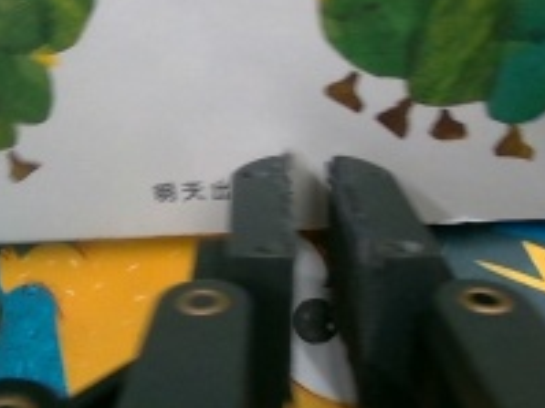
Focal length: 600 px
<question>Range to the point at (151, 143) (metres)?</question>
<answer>0.093 m.</answer>
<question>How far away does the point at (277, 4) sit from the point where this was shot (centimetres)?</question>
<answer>8.3 cm.</answer>
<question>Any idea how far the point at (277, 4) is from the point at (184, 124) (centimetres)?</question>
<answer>2.3 cm.</answer>
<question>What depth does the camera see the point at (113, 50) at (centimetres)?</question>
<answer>8.9 cm.</answer>
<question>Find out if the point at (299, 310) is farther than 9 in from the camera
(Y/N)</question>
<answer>N.</answer>
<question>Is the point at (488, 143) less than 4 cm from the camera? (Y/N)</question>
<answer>N.</answer>
